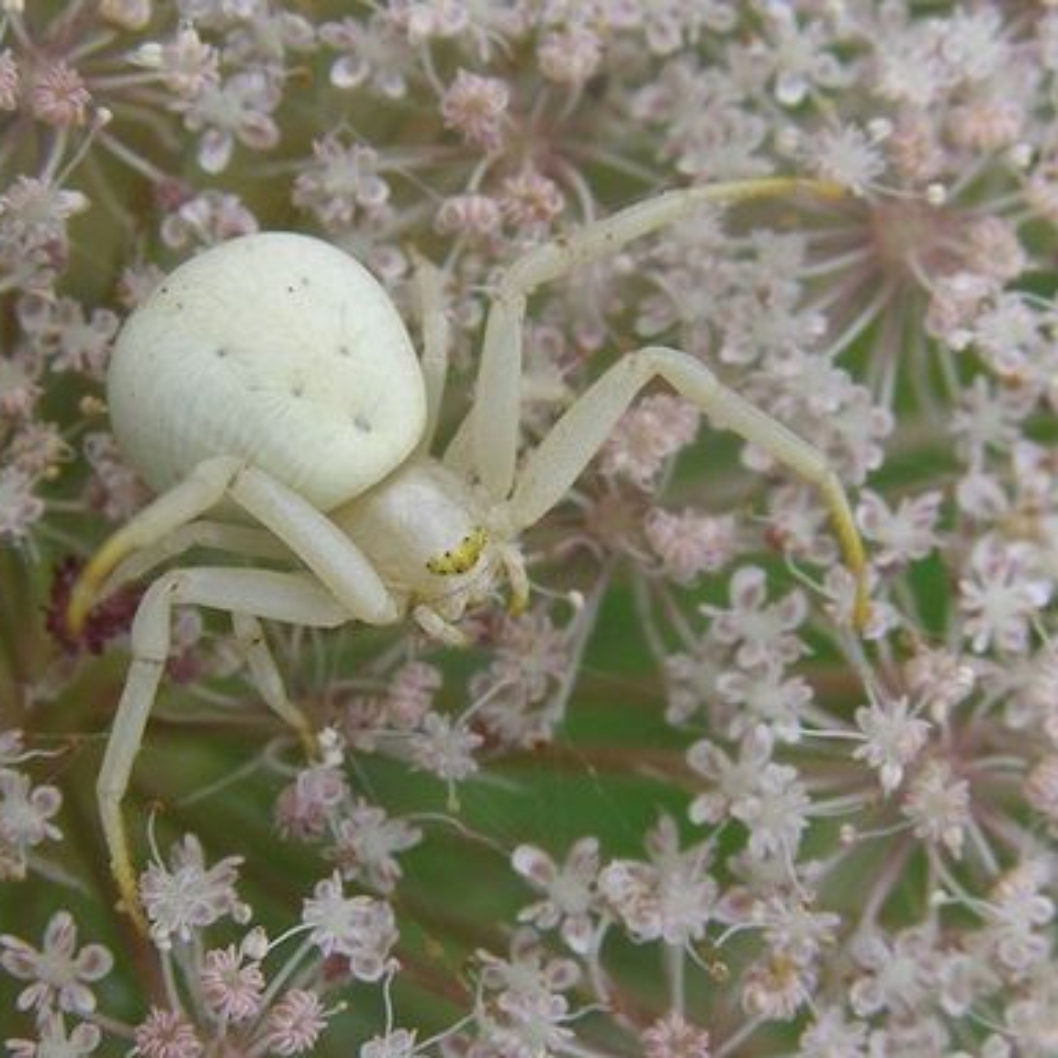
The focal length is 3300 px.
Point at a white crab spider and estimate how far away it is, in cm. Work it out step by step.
Pixel: (356, 450)
Opposite edges: (75, 588), (836, 191)
Size in pixels = √((836 − 75)² + (588 − 191)²) = 858 px
Real size ≈ 1.8 cm
Depth = focal length × real size ÷ size in pixels = 3300 × 1.8 ÷ 858 = 6.9 cm
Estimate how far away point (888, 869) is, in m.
0.074
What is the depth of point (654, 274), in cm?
7.6
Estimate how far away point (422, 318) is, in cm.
7.3
